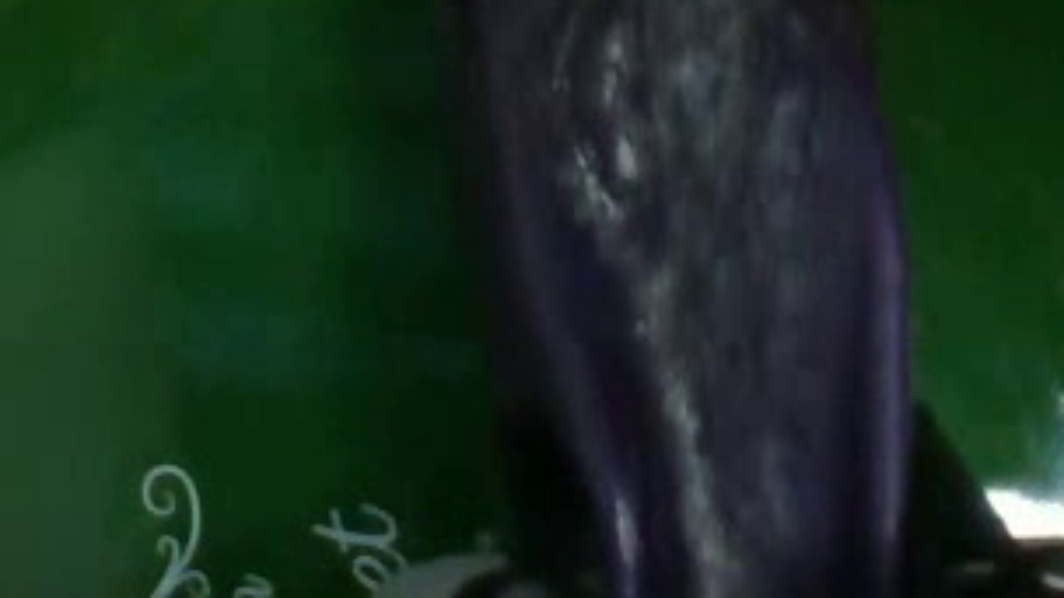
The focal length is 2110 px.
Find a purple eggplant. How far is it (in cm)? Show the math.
Position in the image: (712, 319)
Edge pixels: (510, 364), (909, 315)
Size in the image = sqrt((909 - 510)**2 + (364 - 315)**2) = 402 px
Physical size ~ 3.3 cm
Depth = focal length * physical size / size in the image = 2110 * 3.3 / 402 = 17.3 cm
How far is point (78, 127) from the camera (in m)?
0.220
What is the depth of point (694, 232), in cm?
17.3
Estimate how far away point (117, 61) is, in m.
0.219
